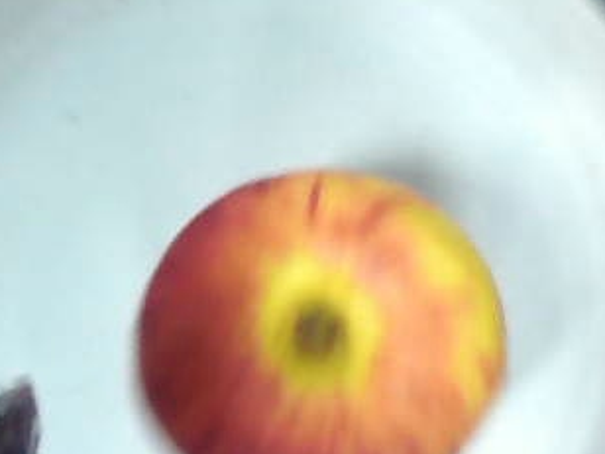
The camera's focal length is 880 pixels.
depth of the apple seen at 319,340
5.8 inches
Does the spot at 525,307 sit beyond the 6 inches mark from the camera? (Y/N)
Y
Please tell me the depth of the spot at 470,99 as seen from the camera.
8.3 inches
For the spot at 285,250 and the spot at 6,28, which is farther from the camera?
the spot at 6,28
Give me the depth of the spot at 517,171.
8.2 inches
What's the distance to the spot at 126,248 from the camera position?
8.5 inches
